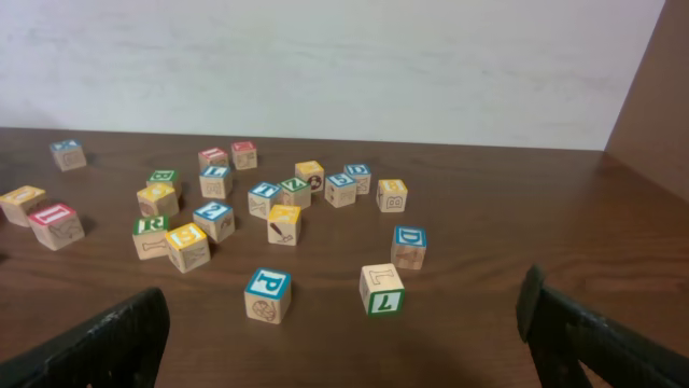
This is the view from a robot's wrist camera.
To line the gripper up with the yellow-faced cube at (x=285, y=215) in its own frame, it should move 2.3 inches left and 4.0 inches down.
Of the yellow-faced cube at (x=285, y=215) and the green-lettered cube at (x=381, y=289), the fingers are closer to the green-lettered cube.
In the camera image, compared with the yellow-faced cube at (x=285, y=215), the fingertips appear lower.
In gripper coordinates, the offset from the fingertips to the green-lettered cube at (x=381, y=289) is 1.3 inches right, 4.7 inches down and 6.1 inches forward.
